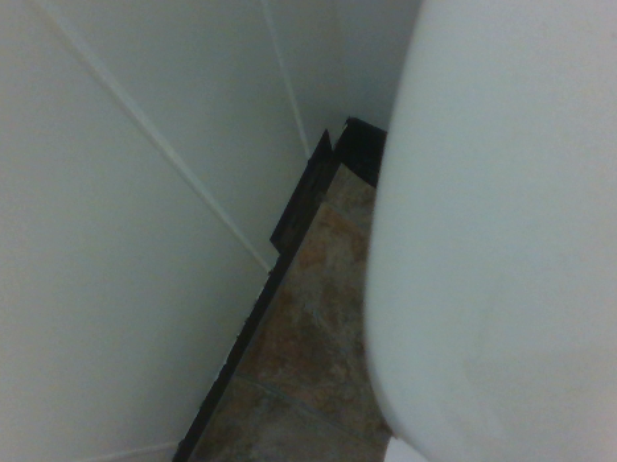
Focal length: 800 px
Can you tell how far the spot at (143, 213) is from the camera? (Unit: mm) Roughly 390 millimeters
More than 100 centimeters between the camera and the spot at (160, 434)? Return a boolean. False
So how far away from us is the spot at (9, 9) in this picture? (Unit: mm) Roughly 240 millimeters
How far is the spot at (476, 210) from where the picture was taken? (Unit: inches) Roughly 5.7 inches
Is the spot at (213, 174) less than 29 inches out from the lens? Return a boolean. True
